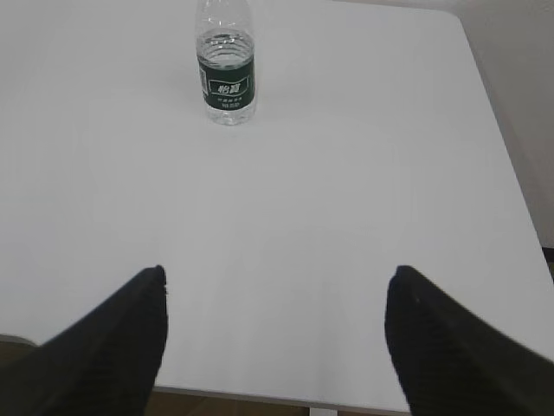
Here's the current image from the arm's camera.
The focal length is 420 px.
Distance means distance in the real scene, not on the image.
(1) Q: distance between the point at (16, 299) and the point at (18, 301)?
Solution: 0.3 cm
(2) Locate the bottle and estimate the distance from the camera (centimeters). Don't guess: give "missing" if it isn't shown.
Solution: (227, 68), 42.2 cm
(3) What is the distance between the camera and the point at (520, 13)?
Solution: 65.5 cm
